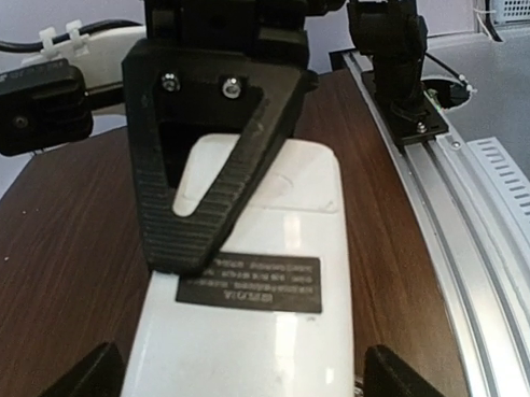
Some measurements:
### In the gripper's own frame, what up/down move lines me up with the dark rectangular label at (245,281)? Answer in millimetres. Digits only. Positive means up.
27

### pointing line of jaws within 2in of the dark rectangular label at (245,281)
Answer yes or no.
yes

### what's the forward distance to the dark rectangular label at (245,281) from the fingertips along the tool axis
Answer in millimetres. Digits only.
7

